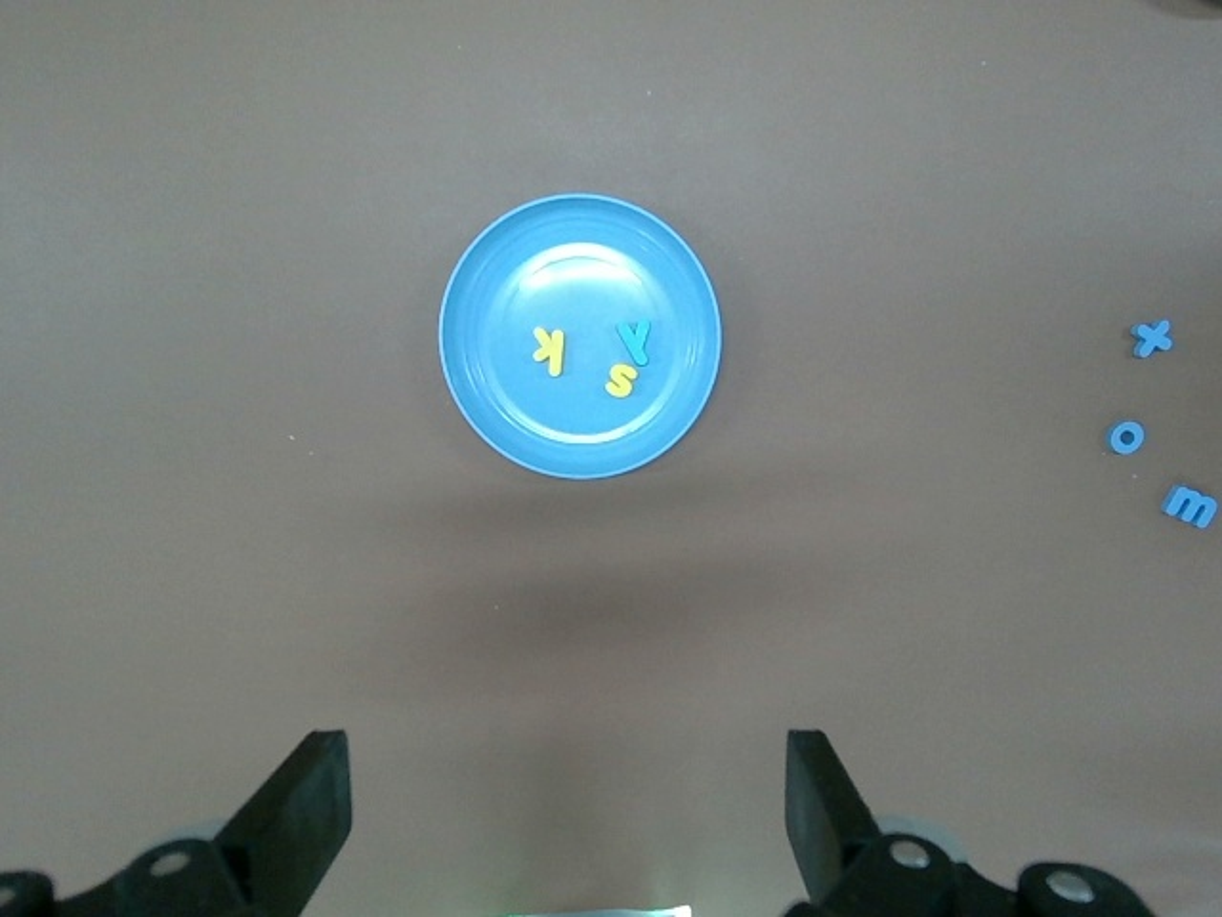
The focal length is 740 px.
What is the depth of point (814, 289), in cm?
53.7
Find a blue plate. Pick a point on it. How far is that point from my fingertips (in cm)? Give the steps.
Where the fingertips would meet: pixel (570, 746), depth ≈ 16.4 cm
Blue plate: pixel (579, 335), depth ≈ 53.6 cm
Forward = object depth - fingertip depth = 53.6 - 16.4 = 37.2 cm
Right of the fingertips ≈ -1.7 cm
Down from the fingertips ≈ -15.7 cm
Straight-line distance = √(forward² + right² + down²) = √(37.2² + (-1.7)² + (-15.7)²) = 40.4 cm
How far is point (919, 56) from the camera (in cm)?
50.6
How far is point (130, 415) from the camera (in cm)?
55.0
